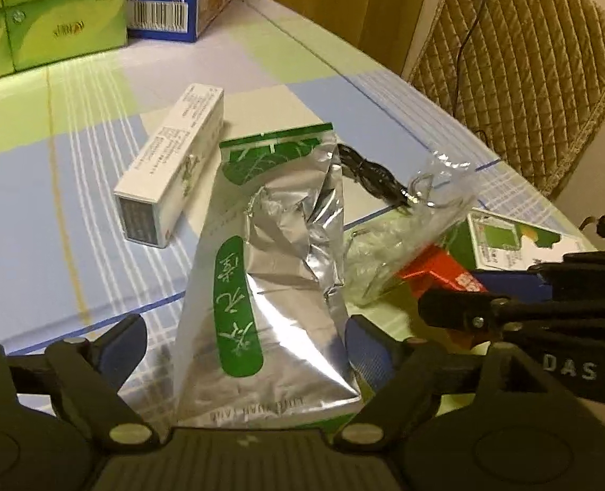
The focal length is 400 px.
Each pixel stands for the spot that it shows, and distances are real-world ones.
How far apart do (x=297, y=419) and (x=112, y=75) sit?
35.9 centimetres

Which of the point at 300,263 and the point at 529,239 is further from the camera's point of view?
the point at 529,239

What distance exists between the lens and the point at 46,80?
31.0 centimetres

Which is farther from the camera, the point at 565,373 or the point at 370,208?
the point at 370,208

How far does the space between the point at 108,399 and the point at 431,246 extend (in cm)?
17.4

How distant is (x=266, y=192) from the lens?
149mm

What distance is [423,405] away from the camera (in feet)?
0.244

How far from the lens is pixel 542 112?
63.7cm

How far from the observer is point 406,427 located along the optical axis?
0.067 metres

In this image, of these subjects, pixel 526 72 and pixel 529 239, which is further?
pixel 526 72

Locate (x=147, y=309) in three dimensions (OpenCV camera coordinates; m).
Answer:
(-0.080, 0.035, 0.193)

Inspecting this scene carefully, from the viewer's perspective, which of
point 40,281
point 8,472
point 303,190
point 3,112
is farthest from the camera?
point 3,112

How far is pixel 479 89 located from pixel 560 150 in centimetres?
21.8

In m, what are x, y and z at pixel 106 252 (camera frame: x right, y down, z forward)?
(-0.112, 0.005, 0.208)

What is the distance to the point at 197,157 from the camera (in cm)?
24.5

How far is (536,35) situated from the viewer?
0.586 meters

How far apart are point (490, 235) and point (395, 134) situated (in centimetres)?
14.8

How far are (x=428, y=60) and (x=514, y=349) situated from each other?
0.861 metres

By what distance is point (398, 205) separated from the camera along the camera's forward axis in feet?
0.922

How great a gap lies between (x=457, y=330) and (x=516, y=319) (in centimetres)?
4.3

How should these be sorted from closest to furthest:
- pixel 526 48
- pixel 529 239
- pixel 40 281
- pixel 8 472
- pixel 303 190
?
1. pixel 8 472
2. pixel 303 190
3. pixel 40 281
4. pixel 529 239
5. pixel 526 48

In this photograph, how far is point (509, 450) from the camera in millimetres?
54

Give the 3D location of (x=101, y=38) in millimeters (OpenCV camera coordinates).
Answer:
(-213, -226, 346)
